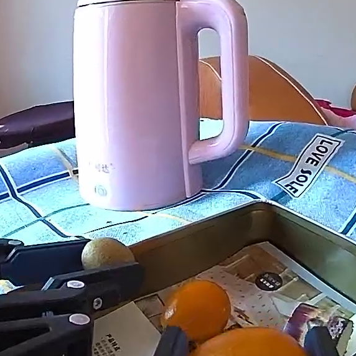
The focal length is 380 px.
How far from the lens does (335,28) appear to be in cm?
218.2

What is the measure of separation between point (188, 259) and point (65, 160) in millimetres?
271

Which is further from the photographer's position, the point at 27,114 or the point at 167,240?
the point at 27,114

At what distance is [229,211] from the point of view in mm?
258

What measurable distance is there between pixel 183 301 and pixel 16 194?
0.291 metres

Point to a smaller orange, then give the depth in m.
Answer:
(198, 308), 0.197 m

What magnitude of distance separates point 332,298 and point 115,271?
14.8cm

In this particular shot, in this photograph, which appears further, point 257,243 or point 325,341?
point 257,243

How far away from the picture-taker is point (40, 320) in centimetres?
10.8

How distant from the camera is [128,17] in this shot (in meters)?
0.325

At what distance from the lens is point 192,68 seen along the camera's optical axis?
0.361 meters

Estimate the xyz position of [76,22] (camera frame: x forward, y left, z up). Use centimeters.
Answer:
(35.7, 10.7, 15.8)

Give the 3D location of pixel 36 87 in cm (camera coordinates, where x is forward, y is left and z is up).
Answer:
(213.3, 85.1, 55.7)

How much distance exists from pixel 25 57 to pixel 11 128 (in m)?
0.608

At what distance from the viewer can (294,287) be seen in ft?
0.790

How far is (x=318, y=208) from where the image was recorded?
0.335 metres

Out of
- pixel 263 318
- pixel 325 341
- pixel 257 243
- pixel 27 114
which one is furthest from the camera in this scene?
pixel 27 114

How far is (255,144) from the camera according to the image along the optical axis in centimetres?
44.1
